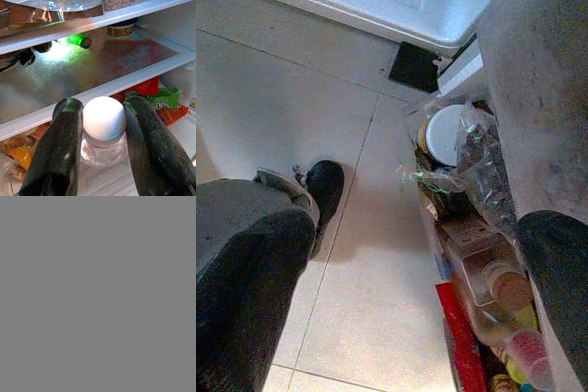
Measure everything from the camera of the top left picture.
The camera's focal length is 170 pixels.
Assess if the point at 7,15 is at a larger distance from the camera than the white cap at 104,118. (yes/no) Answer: yes
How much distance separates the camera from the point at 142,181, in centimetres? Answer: I'd estimate 6.7cm.
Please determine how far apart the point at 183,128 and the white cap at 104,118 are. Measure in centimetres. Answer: roughly 58.5cm
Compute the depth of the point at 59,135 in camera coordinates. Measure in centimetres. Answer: It's about 6.4cm away.
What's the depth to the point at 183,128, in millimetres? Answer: I'd estimate 591mm.
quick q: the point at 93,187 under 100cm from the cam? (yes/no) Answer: yes
